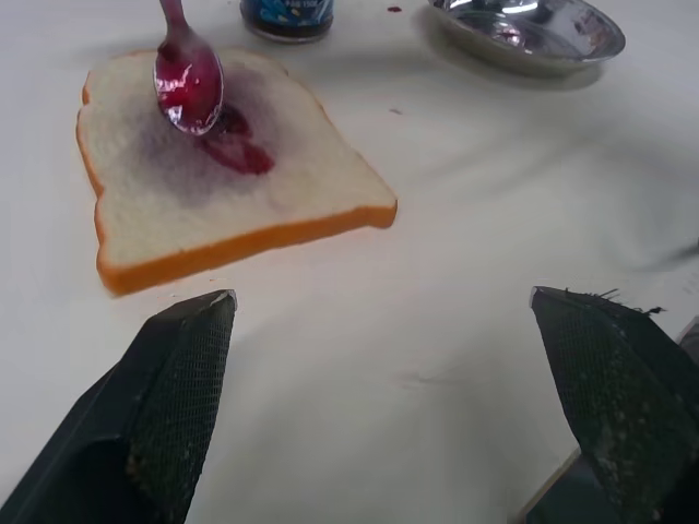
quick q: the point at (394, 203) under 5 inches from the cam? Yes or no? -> no
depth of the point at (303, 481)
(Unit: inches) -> 4 inches
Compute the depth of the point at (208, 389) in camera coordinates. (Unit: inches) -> 3 inches
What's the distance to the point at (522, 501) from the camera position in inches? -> 5 inches
